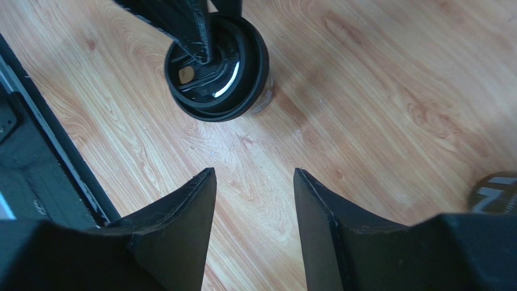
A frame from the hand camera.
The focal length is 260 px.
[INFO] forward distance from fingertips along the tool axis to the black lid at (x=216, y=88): 3.0 inches.
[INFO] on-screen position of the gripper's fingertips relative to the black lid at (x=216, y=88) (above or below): Below.
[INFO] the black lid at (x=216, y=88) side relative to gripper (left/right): Left.
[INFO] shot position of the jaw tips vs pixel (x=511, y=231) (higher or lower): Higher.
